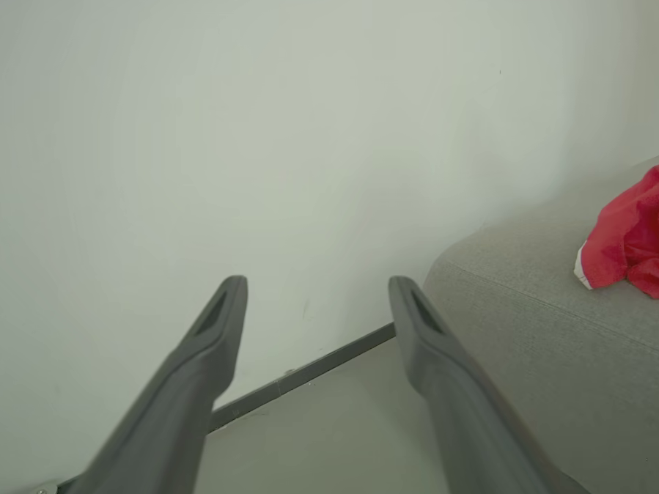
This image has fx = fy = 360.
The surface at [219, 423] or the surface at [113, 122], farther from camera? Use a full sentence.
Ranking the surface at [219, 423] and the surface at [113, 122] by depth, the farther comes out as the surface at [219, 423].
What's the depth of the surface at [374, 28] in this frame? Use a full sentence.
From the lens, the surface at [374, 28] is about 692 mm away.
Estimate depth: the surface at [185, 368]. Use a full sentence.
In camera coordinates, the surface at [185, 368] has a depth of 74 mm.
closest to cam between the surface at [514, 312] and the surface at [602, 174]? Use a full sentence.
Looking at the surface at [514, 312] and the surface at [602, 174], the camera sits closer to the surface at [514, 312].
What's the depth of the surface at [179, 49] in this frame? Use a full sentence.
Looking through the camera, the surface at [179, 49] is about 553 mm away.
